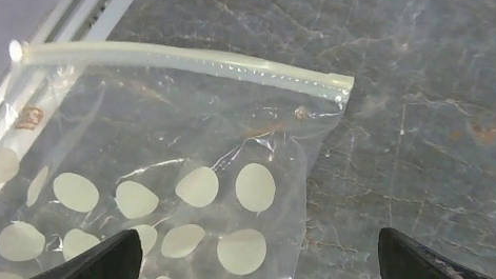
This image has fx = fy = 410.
If the metal rail at (78, 13) were moved to the opposite side of the gripper, would it then be to the right of the gripper from the camera's view? -> Yes.
From the camera's view, is it false that the metal rail at (78, 13) is to the left of the gripper? -> No.
